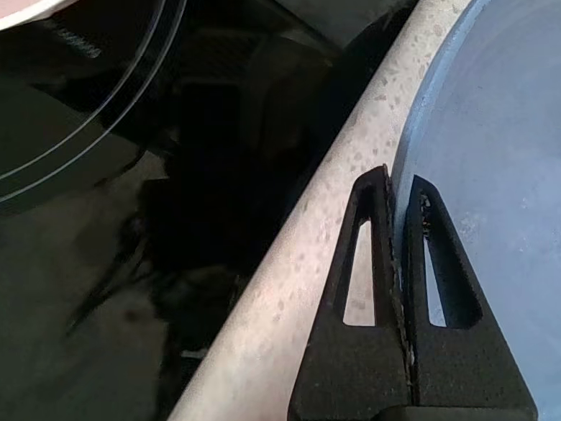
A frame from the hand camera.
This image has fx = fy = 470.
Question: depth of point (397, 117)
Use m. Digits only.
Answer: 0.173

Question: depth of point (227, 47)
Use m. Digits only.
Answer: 0.159

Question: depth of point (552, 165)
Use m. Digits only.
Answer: 0.174

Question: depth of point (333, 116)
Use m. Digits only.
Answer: 0.169

